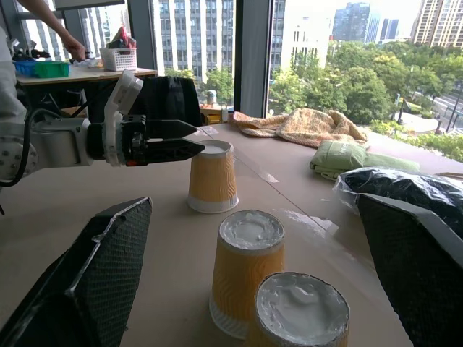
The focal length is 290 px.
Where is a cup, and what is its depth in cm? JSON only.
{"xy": [213, 194], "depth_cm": 38.8}
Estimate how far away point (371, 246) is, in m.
0.092
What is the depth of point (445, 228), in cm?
6.9
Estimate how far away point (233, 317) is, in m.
0.233
